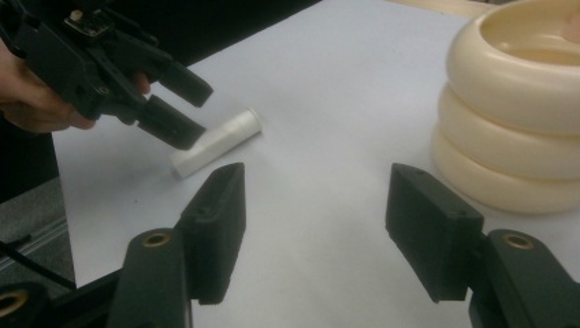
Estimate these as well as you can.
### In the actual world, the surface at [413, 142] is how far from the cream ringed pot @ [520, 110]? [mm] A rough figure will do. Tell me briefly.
Looks like 108 millimetres.

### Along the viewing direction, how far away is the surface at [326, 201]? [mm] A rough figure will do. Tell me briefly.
The surface at [326, 201] sits about 229 millimetres away.

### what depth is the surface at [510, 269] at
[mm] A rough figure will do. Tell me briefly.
Depth: 57 millimetres.

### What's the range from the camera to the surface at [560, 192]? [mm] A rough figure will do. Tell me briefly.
Depth: 172 millimetres.

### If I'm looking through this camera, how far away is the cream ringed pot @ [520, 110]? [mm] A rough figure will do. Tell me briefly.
Maybe 145 millimetres.

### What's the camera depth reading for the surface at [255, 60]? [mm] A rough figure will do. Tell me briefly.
Depth: 405 millimetres.

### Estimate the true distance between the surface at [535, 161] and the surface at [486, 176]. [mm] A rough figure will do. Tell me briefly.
Around 29 millimetres.

